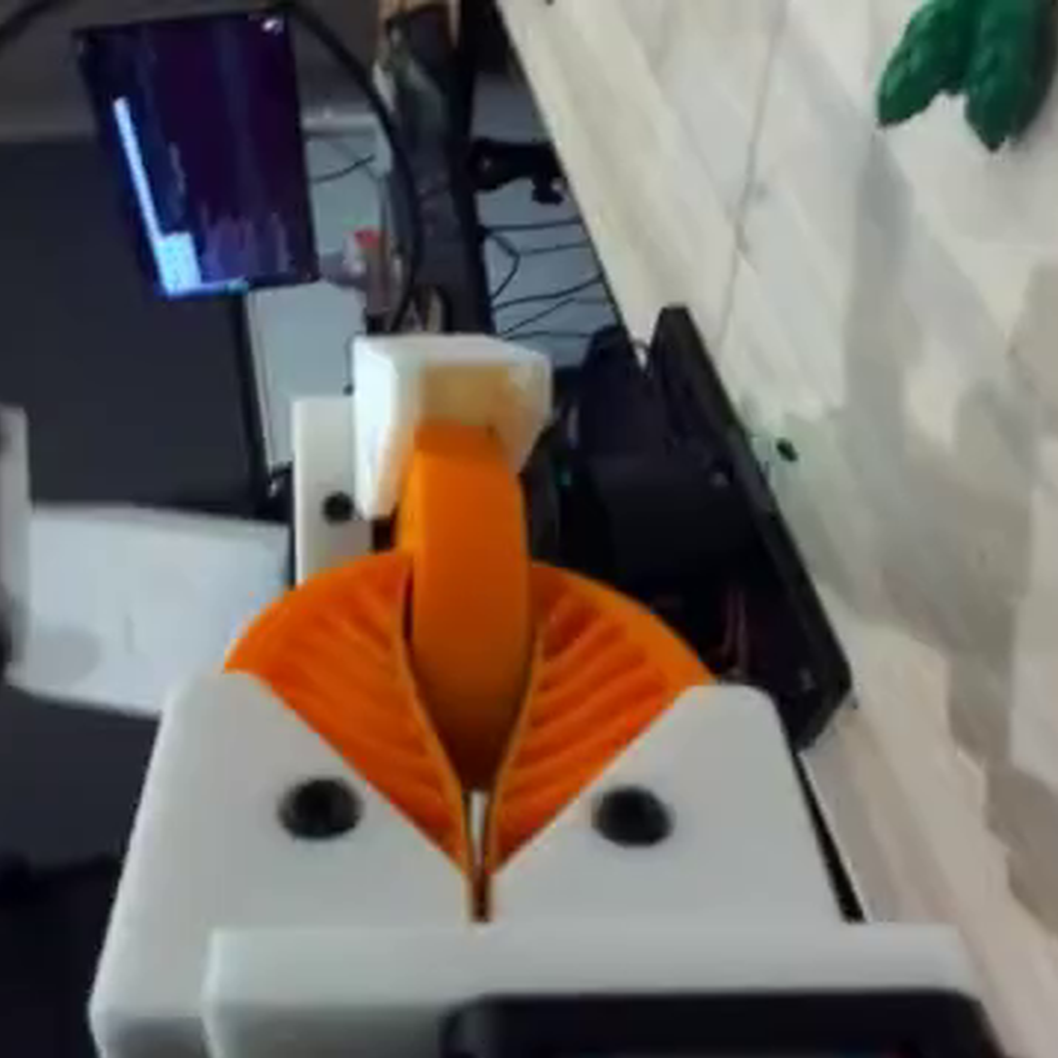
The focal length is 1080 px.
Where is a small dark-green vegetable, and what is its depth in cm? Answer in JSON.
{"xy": [985, 45], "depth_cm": 25.6}
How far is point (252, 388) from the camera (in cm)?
301.0
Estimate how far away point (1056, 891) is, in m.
0.300
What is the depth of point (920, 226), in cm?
31.9
